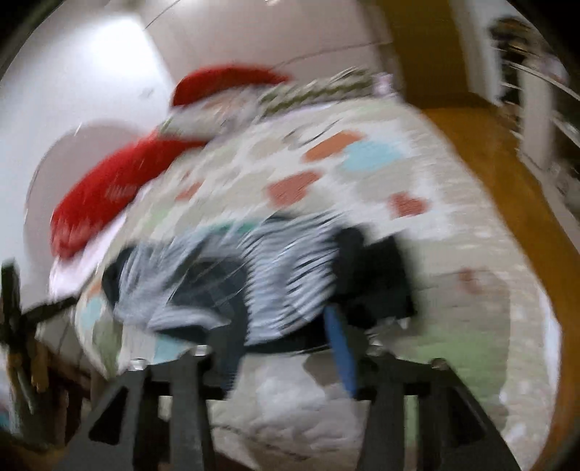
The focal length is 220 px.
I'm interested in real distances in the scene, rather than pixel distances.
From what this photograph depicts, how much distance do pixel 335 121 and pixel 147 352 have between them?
533 millimetres

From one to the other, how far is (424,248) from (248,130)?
698 mm

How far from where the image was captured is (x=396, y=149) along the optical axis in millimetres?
274

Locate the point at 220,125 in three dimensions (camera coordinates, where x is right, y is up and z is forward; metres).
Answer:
(-0.241, 0.456, 0.697)

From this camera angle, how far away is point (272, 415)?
0.129 meters

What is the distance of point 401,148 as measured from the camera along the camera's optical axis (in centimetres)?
27.3

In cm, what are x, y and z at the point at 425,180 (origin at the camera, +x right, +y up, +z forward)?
(16.6, 8.3, 22.0)

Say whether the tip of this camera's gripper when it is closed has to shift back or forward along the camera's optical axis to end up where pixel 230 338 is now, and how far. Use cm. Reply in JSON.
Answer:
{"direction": "back", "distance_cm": 4.3}

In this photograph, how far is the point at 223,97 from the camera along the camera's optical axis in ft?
2.432

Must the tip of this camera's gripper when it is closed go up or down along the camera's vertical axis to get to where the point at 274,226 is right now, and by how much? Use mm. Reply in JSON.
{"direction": "up", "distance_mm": 59}

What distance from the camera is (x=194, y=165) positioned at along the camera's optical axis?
0.614 m

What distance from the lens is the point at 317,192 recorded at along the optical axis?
0.275 metres

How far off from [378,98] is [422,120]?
223 mm

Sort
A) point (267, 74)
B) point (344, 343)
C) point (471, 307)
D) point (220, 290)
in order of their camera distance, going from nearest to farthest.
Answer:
point (344, 343)
point (471, 307)
point (220, 290)
point (267, 74)

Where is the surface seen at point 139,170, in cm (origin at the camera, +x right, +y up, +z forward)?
(-59.0, 32.2, 71.2)

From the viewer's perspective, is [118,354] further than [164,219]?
No

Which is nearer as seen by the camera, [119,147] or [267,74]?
[267,74]

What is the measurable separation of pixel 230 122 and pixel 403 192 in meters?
0.699

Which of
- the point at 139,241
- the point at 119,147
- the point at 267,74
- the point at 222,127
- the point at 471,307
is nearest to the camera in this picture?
the point at 471,307

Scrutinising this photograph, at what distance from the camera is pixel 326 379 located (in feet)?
0.440

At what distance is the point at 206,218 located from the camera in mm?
350

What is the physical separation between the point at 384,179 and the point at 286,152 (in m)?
0.227

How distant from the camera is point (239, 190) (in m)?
0.370

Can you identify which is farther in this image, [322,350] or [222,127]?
[222,127]

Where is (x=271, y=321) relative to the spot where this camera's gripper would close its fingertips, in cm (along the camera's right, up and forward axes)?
(-1.1, -1.2, 1.8)

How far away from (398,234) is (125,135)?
2.174 metres

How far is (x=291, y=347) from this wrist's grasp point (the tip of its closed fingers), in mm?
31
